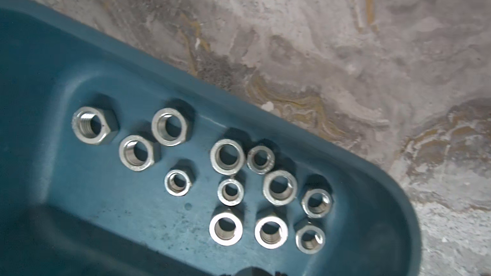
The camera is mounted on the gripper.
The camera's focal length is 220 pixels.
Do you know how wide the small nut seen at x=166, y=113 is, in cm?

2.5 cm.

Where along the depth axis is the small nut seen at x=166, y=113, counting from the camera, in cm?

14.3 cm.

